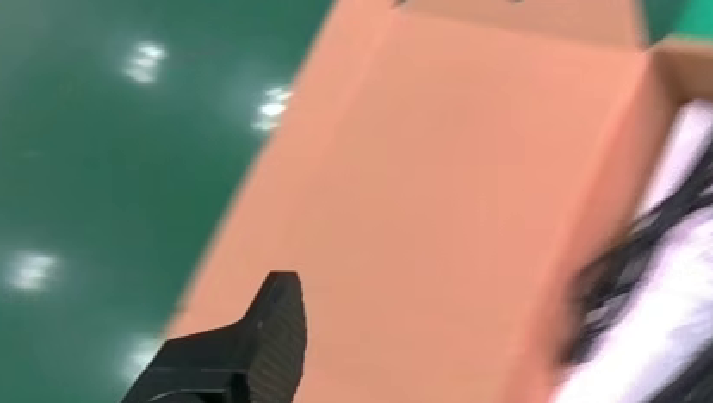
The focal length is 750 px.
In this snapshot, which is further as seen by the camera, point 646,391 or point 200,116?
point 200,116

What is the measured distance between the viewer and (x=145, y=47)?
2.336ft

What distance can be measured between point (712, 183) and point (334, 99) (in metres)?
0.242

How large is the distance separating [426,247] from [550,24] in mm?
140

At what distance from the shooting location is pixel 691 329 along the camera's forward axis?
341 mm

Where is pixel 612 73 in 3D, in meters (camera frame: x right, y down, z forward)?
(0.131, -0.066, 0.373)

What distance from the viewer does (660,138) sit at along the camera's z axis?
384mm

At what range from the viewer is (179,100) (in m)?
0.652

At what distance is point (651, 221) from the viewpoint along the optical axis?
372mm

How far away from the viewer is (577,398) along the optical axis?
36.6 cm

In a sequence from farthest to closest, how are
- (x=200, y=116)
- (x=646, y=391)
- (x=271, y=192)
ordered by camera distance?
(x=200, y=116)
(x=271, y=192)
(x=646, y=391)

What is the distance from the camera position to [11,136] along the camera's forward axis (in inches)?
32.12

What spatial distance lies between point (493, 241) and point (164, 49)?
16.15 inches

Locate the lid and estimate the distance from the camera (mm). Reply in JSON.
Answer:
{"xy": [445, 179], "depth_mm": 418}

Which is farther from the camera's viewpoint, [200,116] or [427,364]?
[200,116]

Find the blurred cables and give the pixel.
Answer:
(696, 395)

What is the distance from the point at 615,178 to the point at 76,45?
582 mm

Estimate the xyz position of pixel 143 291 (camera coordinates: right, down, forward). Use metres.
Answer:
(-0.160, 0.071, 0.607)

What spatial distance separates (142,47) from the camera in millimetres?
714
